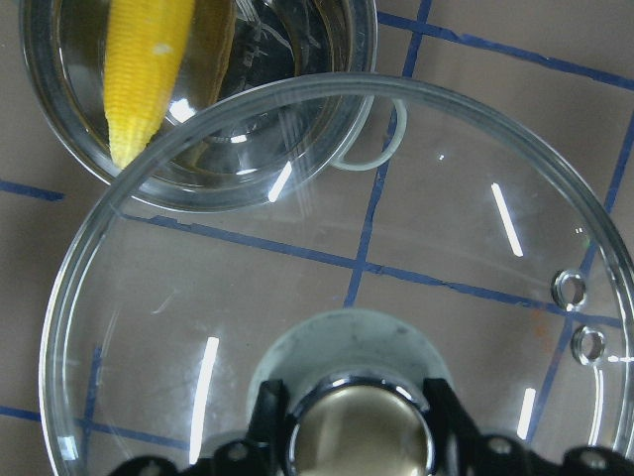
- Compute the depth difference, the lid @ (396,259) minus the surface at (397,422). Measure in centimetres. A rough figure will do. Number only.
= 35
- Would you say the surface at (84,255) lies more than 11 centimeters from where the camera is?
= Yes.
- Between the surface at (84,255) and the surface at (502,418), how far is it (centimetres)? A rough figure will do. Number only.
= 48
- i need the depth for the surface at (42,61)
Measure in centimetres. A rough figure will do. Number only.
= 31
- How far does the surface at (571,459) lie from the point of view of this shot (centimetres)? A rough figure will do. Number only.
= 10
